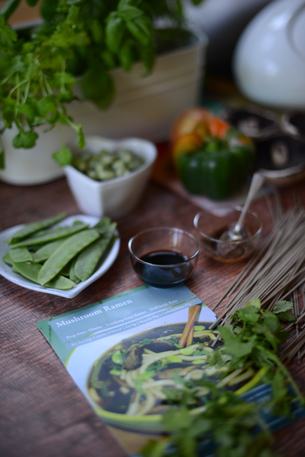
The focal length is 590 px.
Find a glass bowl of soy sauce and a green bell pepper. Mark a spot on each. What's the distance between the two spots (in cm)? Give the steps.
Glass bowl of soy sauce: pixel (164, 255), depth ≈ 63.9 cm
Green bell pepper: pixel (216, 167), depth ≈ 74.2 cm
Difference in the image plane ≈ 12.6 cm
Depth difference = 74.2 - 63.9 = 10.3 cm
Total distance = √(difference in the image plane² + depth difference²) = √(12.6² + 10.3²) = 16.3 cm
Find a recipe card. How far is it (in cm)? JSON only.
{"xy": [132, 354], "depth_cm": 56.5}
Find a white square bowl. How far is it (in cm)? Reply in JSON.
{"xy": [113, 188], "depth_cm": 69.4}
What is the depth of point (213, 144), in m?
0.767
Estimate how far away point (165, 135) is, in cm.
91.3
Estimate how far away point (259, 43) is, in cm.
83.2
